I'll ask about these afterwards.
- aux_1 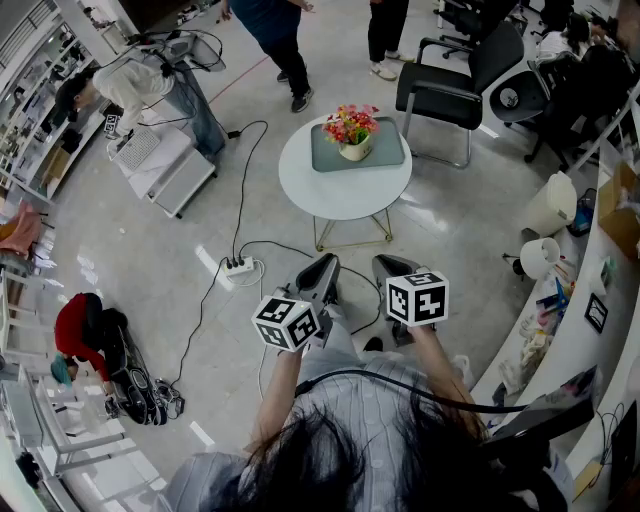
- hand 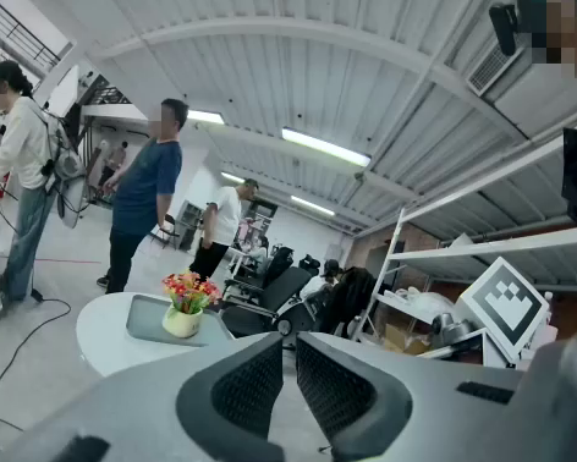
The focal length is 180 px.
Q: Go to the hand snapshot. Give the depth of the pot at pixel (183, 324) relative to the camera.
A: About 0.45 m.
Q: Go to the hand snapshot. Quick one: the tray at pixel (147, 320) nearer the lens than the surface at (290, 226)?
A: Yep.
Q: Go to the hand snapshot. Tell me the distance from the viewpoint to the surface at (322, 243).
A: About 5.26 m.
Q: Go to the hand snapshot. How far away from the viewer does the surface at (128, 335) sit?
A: About 0.34 m.
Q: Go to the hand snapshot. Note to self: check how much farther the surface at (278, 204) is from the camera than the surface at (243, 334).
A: About 4.28 m.
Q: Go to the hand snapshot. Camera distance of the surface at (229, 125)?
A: About 3.22 m.
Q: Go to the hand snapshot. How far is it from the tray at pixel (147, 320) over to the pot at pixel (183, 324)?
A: About 0.12 m.
